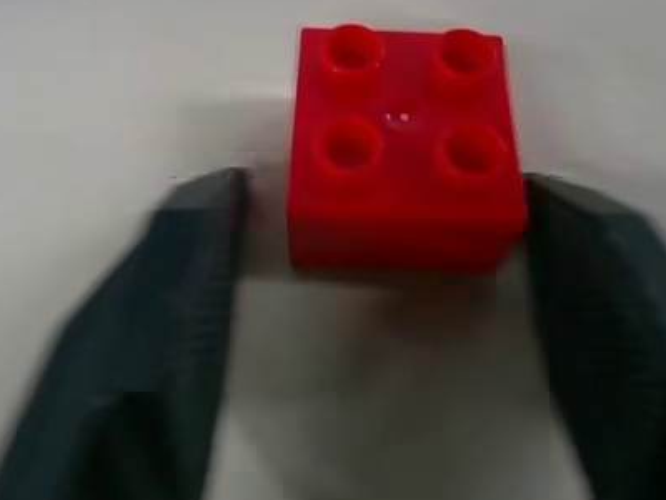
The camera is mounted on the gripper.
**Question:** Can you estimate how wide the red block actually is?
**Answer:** 1.2 inches.

